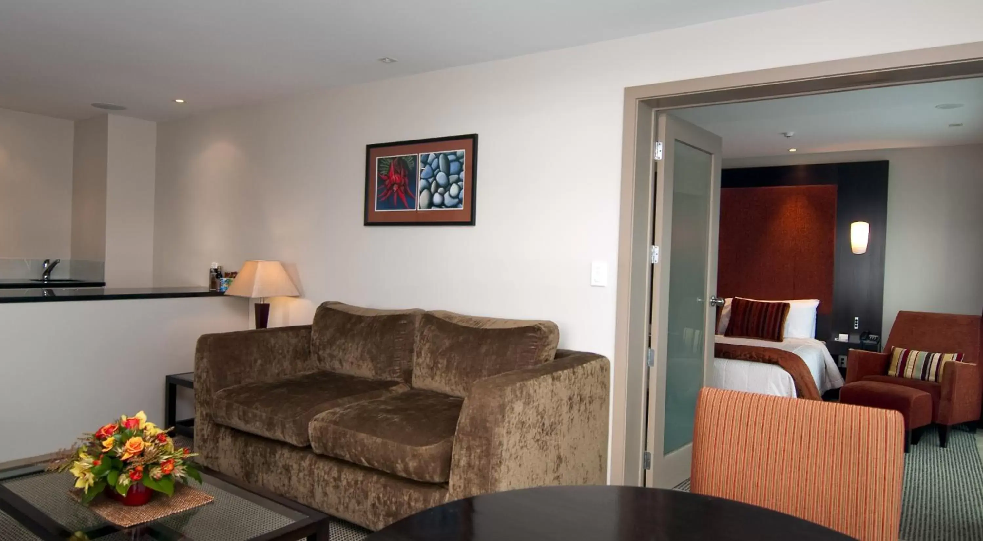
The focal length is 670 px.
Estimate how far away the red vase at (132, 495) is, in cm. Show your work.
Opposite edges: (109, 497), (153, 490)
Actual span ≈ 14.0 cm
Span in pixels = √((153 − 109)² + (497 − 490)²) = 45 px
Depth = focal length × actual span / span in pixels = 670 × 14.0 / 45 = 208.4 cm
